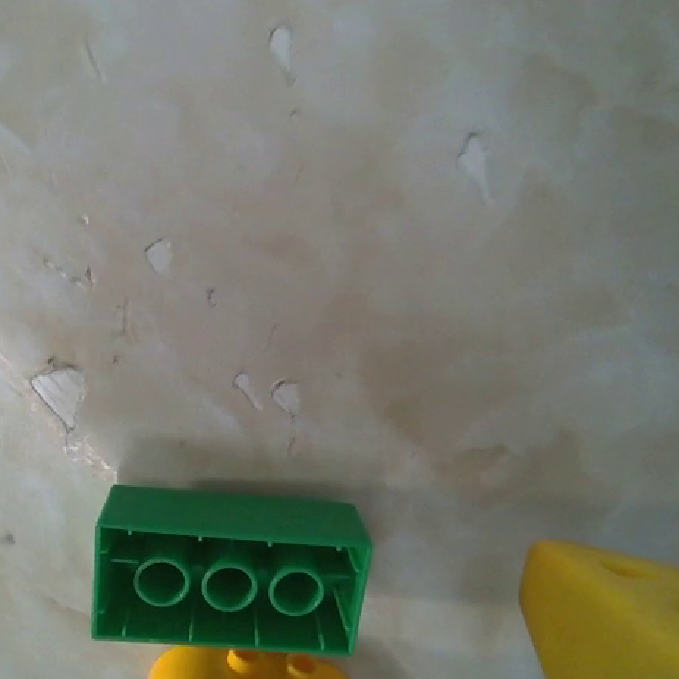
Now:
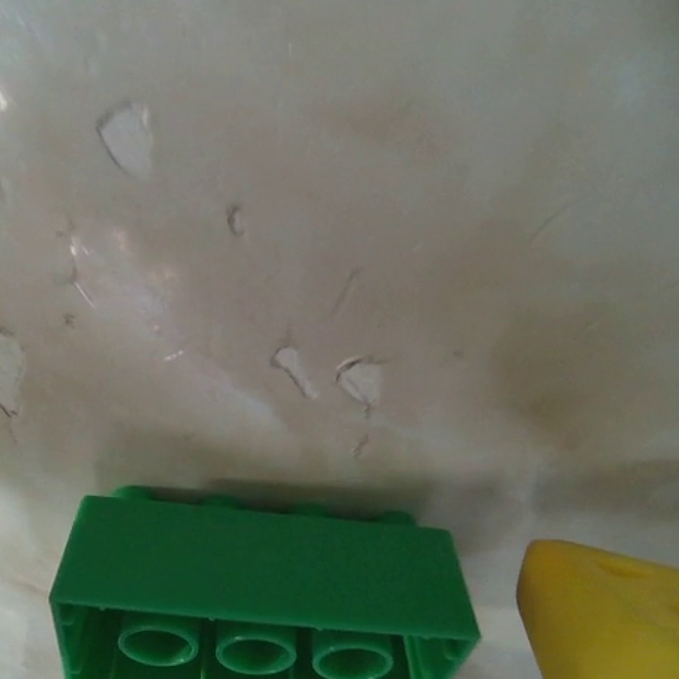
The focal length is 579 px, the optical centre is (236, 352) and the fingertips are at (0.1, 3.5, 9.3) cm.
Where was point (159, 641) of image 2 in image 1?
[162, 578]
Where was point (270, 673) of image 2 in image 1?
[240, 609]
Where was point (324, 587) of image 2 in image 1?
[273, 521]
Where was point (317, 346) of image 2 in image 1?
[258, 373]
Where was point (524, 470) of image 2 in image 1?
[395, 460]
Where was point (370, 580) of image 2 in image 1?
[302, 518]
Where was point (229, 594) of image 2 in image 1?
[212, 523]
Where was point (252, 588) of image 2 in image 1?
[226, 521]
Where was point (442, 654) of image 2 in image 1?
[350, 566]
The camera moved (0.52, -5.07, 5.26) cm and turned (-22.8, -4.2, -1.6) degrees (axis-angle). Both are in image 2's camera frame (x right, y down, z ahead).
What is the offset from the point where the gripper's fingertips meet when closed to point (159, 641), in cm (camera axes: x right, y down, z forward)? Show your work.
In image 1: (162, 578)
Lens distortion: small
Without the rotation = (162, 578) rotated by (22.8, 4.2, 1.6) degrees = (206, 335)
Disparity in y = 335 - 641 = -306 px
Pixels from centre = 335 - 352 = -17 px
Depth = (focal length * move down - pixels from centre * move ahead) / disparity = (579 * (-5.07) - (-17) * 5.26) / (-306) = (-2935.53 - (-89.42)) / (-306) = -2846.11 / (-306) = 9.3 cm
Right of the camera = (x - centre x) * depth / focal length = (159 - 236) * 9.3 / 579 = -1.2 cm
Down from the camera = (y - centre y) * depth / focal length = (641 - 352) * 9.3 / 579 = 4.6 cm
Offset = (right, down, depth) - fingertips = (-1.2, 4.6, 9.3) - (0.1, 3.5, 9.3) = (-1.3, 1.1, 0.0) cm
Between the fingers? maybe
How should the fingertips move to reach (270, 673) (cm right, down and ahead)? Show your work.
In image 1: (240, 609)
Lens distortion: small
Without the rotation = (240, 609) rotated by (22.8, 4.2, 1.6) degrees = (277, 364)
Disparity in y = 364 - 673 = -309 px
Pixels from centre = 364 - 352 = 12 px
Depth = (focal length * move down - pixels from centre * move ahead) / disparity = (579 * (-5.07) - 12 * 5.26) / (-309) = (-2935.53 - 63.12) / (-309) = -2998.65 / (-309) = 9.7 cm
Right of the camera = (x - centre x) * depth / focal length = (270 - 236) * 9.7 / 579 = 0.6 cm
Down from the camera = (y - centre y) * depth / focal length = (673 - 352) * 9.7 / 579 = 5.4 cm
Offset = (right, down, depth) - fingertips = (0.6, 5.4, 9.7) - (0.1, 3.5, 9.3) = (0.5, 1.9, 0.4) cm
Between the fingers? no
